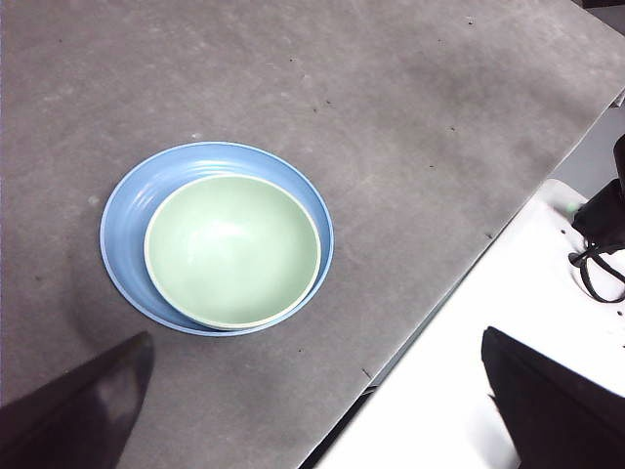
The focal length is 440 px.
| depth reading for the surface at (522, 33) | 74.2 centimeters |
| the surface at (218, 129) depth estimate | 48.4 centimeters |
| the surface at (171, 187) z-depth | 42.7 centimeters |
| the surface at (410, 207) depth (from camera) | 48.9 centimeters |
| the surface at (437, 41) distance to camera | 67.1 centimeters |
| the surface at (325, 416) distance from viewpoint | 35.4 centimeters |
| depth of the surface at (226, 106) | 50.4 centimeters |
